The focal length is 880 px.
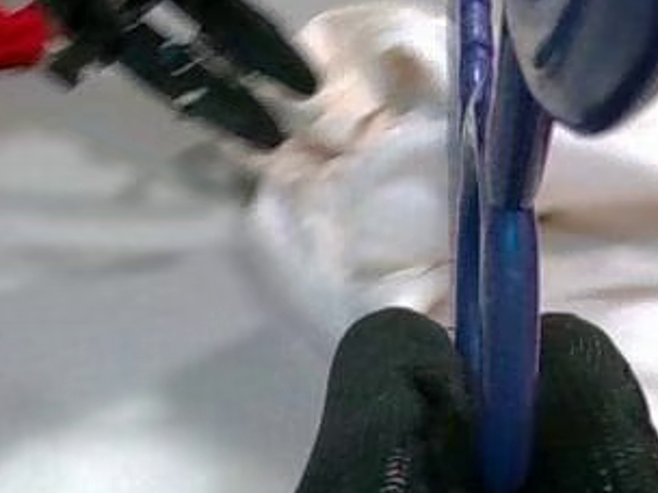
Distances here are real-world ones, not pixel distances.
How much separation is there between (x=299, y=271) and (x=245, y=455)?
9.2 centimetres

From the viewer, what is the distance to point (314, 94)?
0.383m

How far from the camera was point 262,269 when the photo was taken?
0.341 m

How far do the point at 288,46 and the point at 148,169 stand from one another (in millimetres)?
85

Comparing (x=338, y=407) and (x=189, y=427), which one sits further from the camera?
(x=189, y=427)

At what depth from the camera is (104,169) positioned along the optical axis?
0.401m

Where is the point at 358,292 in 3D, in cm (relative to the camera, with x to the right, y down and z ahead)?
(1.0, 1.7, 30.5)

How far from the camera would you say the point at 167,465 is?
0.263 metres

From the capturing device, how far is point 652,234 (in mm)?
268

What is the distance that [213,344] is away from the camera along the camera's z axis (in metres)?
0.308

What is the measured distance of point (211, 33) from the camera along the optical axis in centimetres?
35.8

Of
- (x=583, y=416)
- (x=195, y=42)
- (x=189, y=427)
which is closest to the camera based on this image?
(x=583, y=416)

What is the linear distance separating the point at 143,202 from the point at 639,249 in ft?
0.683

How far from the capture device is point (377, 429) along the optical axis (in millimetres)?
67

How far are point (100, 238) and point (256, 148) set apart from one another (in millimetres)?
72

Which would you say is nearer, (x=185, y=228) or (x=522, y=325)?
(x=522, y=325)

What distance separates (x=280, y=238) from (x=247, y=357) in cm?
6.9

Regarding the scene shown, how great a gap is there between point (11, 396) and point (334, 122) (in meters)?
0.184

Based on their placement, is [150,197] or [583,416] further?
[150,197]

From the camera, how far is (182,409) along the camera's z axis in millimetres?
282

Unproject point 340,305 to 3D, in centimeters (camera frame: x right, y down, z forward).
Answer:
(0.4, 2.2, 31.2)

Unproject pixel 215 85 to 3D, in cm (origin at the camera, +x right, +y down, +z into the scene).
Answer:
(-4.2, -6.0, 33.9)

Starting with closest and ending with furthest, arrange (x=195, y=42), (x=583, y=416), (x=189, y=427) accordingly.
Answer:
(x=583, y=416) < (x=189, y=427) < (x=195, y=42)
